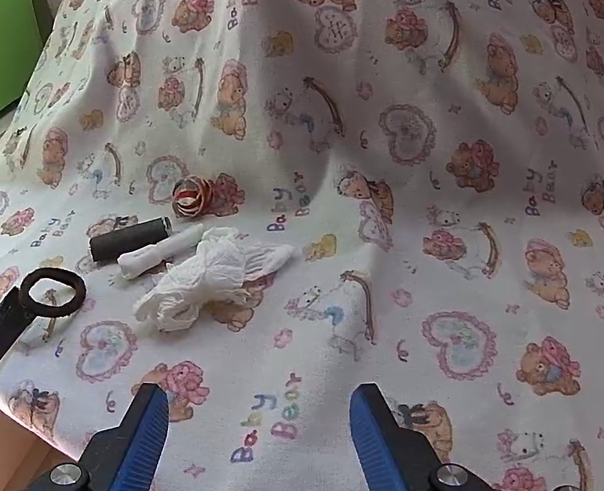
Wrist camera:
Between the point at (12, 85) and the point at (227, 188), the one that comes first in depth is the point at (227, 188).
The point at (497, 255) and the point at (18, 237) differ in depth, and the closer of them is the point at (497, 255).
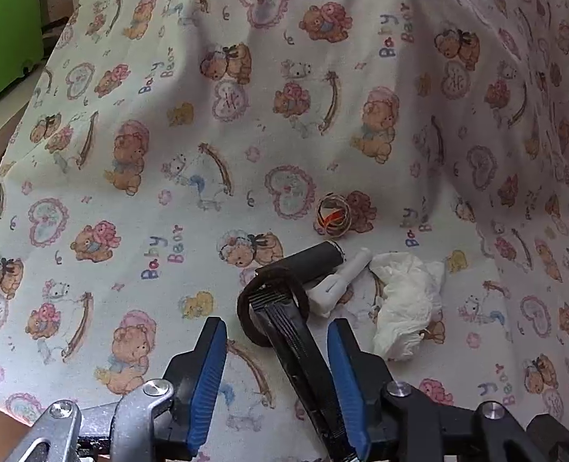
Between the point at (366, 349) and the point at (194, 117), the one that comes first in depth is the point at (366, 349).
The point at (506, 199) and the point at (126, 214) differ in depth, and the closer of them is the point at (126, 214).
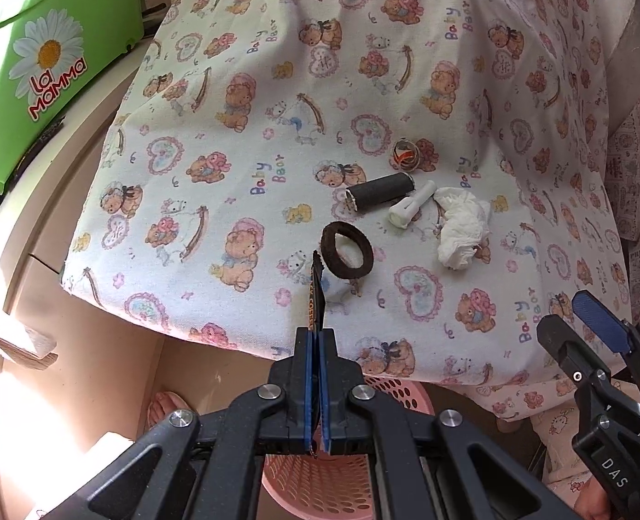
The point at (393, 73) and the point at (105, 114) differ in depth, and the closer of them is the point at (393, 73).
